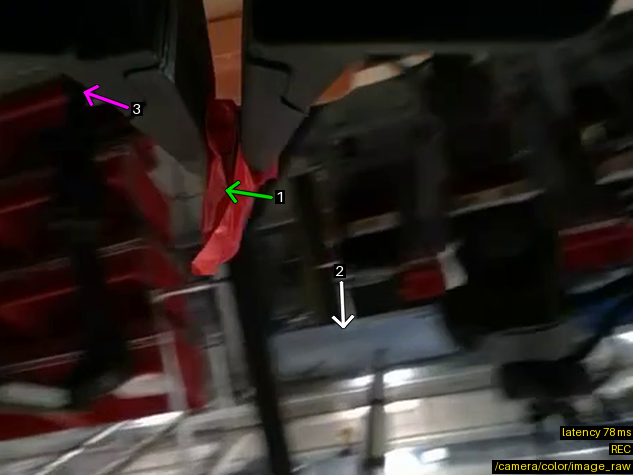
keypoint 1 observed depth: 9.5 centimetres
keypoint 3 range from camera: 68.2 centimetres
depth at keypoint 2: 396.4 centimetres
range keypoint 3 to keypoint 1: 71.3 centimetres
